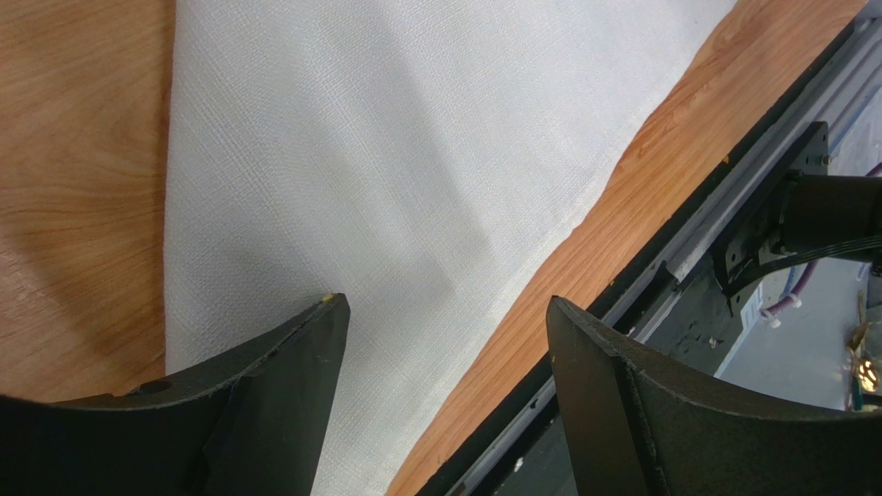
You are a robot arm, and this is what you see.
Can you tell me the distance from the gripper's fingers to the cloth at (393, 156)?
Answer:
The cloth at (393, 156) is located 5.6 centimeters from the end effector's fingertips.
